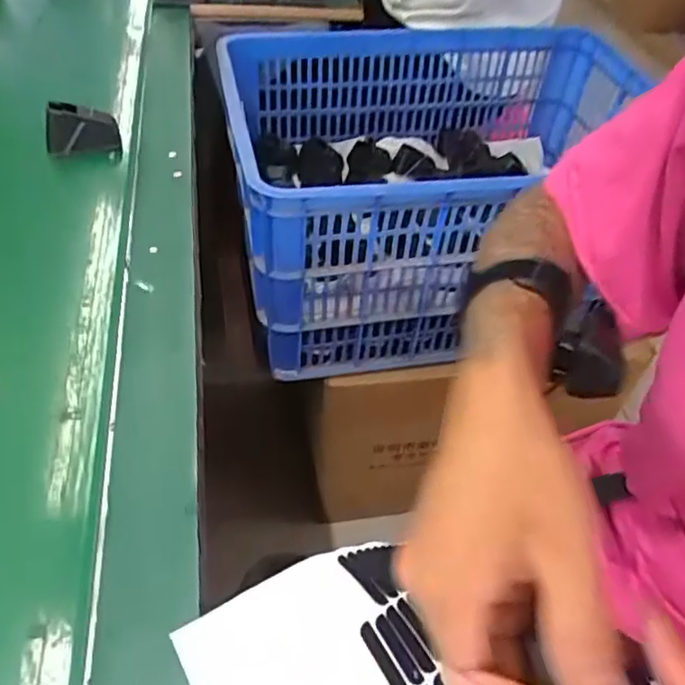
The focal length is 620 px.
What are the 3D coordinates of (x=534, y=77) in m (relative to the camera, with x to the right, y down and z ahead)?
(0.296, -0.410, 0.962)

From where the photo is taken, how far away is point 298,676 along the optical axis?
0.30 m

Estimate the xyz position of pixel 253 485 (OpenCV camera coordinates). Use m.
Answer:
(-0.151, 0.244, 1.062)

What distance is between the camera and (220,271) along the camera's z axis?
1244 millimetres

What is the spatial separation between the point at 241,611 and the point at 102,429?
0.16 m

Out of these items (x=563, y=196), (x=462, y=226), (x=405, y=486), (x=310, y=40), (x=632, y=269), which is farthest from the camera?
(x=405, y=486)

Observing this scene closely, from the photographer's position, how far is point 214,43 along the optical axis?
841 mm

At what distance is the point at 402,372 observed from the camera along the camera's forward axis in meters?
0.85

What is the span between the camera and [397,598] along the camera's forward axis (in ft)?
1.11

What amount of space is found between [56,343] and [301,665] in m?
1.44

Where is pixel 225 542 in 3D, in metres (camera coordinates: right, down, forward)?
(-0.193, 0.330, 1.028)

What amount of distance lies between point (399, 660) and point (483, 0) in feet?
3.17

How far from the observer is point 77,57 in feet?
4.81

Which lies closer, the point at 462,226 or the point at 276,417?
the point at 462,226

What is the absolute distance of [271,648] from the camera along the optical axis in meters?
0.30

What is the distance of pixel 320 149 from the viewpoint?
37.10 inches

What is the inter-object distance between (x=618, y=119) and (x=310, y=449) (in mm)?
831

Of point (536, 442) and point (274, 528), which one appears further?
point (274, 528)

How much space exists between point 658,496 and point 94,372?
0.39m

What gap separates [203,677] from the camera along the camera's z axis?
28.8cm

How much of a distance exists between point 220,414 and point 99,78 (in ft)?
3.37

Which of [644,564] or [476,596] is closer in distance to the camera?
[476,596]

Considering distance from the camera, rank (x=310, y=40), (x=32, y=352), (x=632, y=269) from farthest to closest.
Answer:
1. (x=32, y=352)
2. (x=310, y=40)
3. (x=632, y=269)
